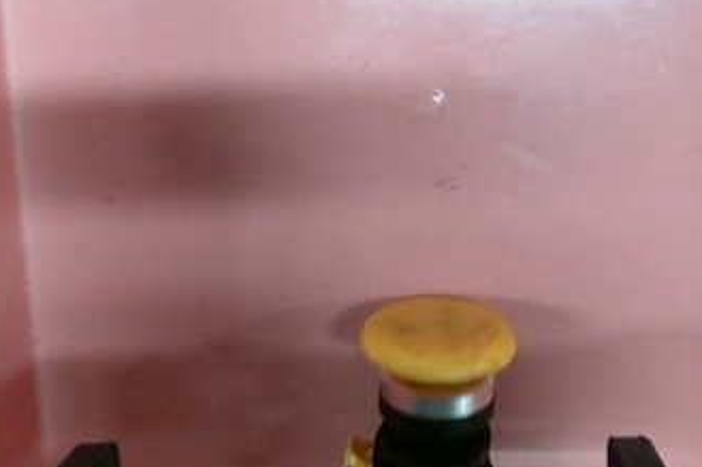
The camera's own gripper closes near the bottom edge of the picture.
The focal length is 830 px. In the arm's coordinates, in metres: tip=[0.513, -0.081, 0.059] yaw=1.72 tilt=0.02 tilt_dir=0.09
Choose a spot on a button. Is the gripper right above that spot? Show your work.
Button: pixel (436, 465)
Spot straight below the gripper: (375, 384)
Gap right in the picture ≈ 0.015 m
Gap up in the picture ≈ -0.020 m
Picture right, in the arm's axes = (cos(yaw), sin(yaw)) = (cos(1.72), sin(1.72)) = (-0.149, 0.989)
Picture up, in the arm's axes = (-sin(yaw), cos(yaw)) = (-0.989, -0.149)
Move = gap right · picture right + gap up · picture up = 0.015 · (-0.149, 0.989) + (-0.020) · (-0.989, -0.149) = (0.018, 0.018) m
New position = tip + move = (0.513, -0.081) + (0.018, 0.018) = (0.531, -0.063) m
Distance to move = √(0.018² + 0.018²) = 0.025 m
Lined up (within 0.02 m)? 0.025 ≥ 0.02, so no
